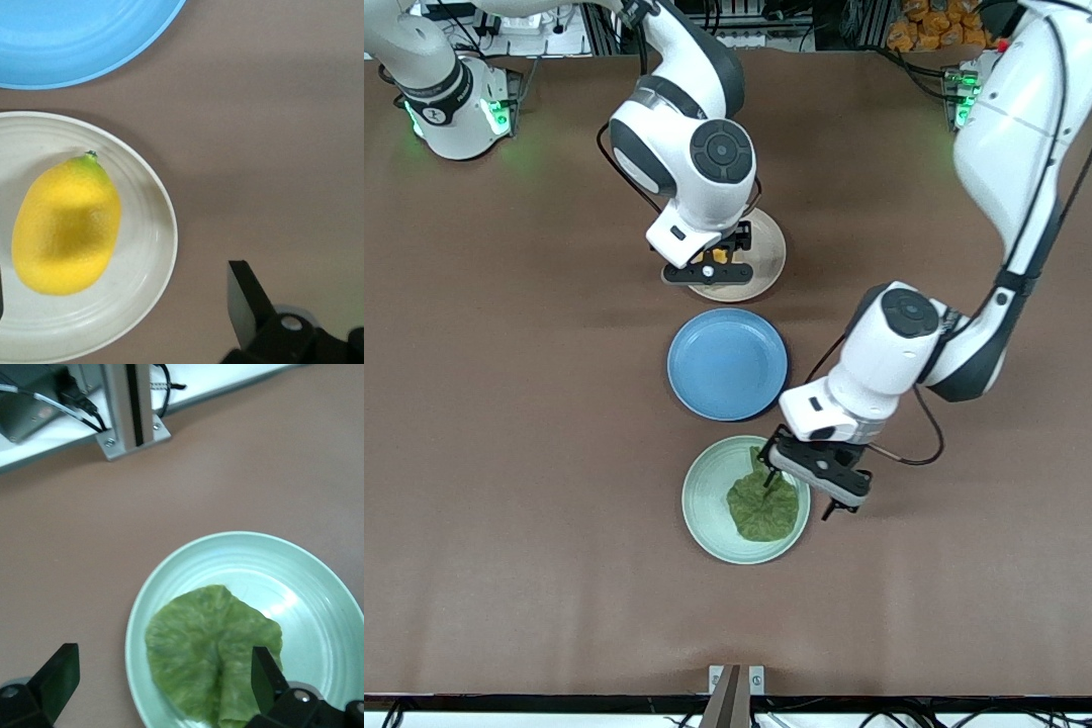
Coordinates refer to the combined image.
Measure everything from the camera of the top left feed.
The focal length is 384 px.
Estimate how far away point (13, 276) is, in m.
0.269
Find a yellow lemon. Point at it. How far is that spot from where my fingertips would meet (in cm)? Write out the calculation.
Where the fingertips would meet: at (115, 267), depth ≈ 16.4 cm
Yellow lemon: at (65, 225), depth ≈ 20.7 cm
Forward = object depth - fingertip depth = 20.7 - 16.4 = 4.3 cm
Right of the fingertips ≈ -3.0 cm
Down from the fingertips ≈ -0.7 cm
Straight-line distance = √(forward² + right² + down²) = √(4.3² + (-3.0)² + (-0.7)²) = 5.3 cm
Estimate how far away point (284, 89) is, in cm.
26.0
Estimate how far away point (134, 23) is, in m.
0.217
